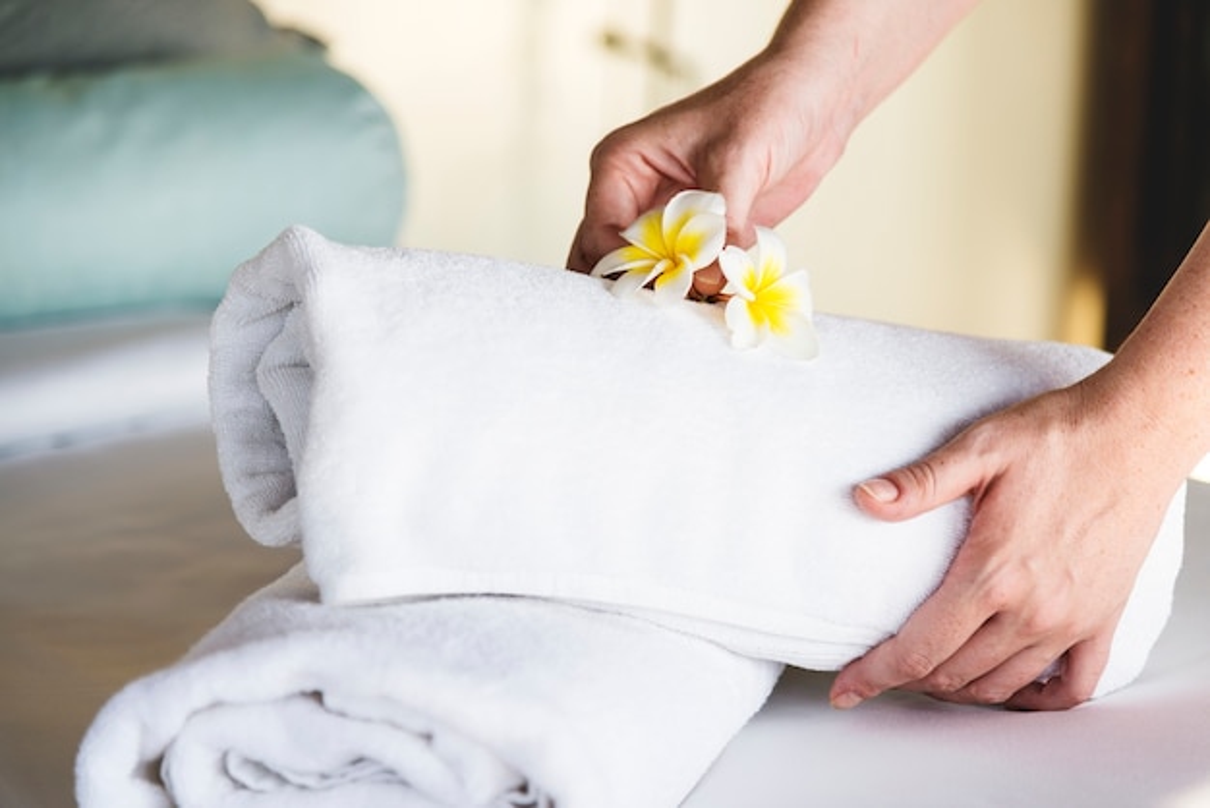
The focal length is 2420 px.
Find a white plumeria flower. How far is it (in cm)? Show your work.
Location: (768, 298)
Edges: (739, 248), (797, 358)
Span in the image = √((797 - 739)² + (358 - 248)²) = 124 px
Actual span ≈ 5.0 cm
Distance from the camera = focal length · actual span / span in the image = 2420 · 5.0 / 124 = 97.6 cm
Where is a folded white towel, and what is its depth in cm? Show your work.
Location: (605, 445)
Edges: (211, 383), (1178, 546)
Span in the image = √((1178 - 211)² + (546 - 383)²) = 981 px
Actual span ≈ 37.0 cm
Distance from the camera = focal length · actual span / span in the image = 2420 · 37.0 / 981 = 91.3 cm
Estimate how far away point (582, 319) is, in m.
0.941
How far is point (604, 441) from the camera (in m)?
0.900
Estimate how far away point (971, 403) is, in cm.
98.0
